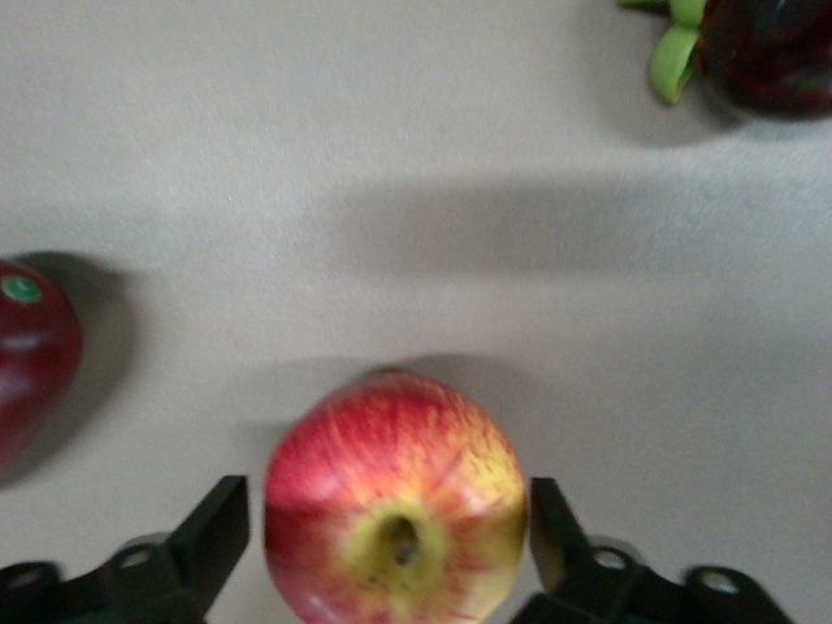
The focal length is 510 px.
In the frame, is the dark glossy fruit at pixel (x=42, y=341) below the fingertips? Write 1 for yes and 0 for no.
0
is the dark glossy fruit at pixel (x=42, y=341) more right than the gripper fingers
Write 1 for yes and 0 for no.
0
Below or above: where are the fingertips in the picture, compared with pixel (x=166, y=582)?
above
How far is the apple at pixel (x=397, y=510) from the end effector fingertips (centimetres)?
4.7 centimetres
